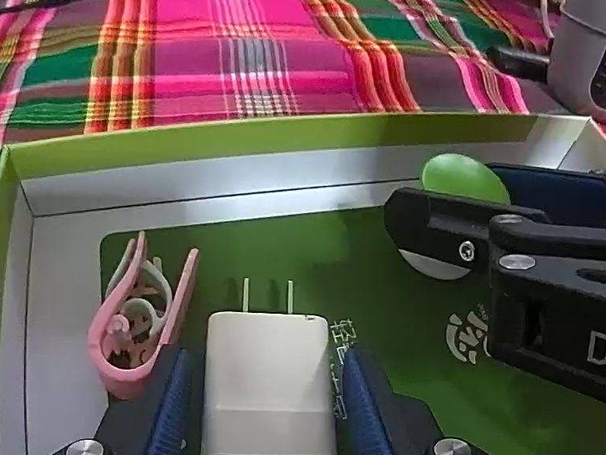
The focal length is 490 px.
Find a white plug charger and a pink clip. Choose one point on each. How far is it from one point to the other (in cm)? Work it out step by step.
White plug charger: pixel (269, 391), depth ≈ 11.5 cm
Pink clip: pixel (137, 319), depth ≈ 12.9 cm
Gap in the image plane ≈ 3.9 cm
Depth gap = 12.9 - 11.5 = 1.4 cm
Straight-line distance = √(gap in the image plane² + depth gap²) = √(3.9² + 1.4²) = 4.1 cm
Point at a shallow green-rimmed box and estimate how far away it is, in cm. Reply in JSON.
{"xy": [1, 247], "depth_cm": 12.8}
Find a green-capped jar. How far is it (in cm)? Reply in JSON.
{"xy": [464, 180], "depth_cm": 15.2}
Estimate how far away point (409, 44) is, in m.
0.267
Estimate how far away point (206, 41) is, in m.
0.242
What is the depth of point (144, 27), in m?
0.254
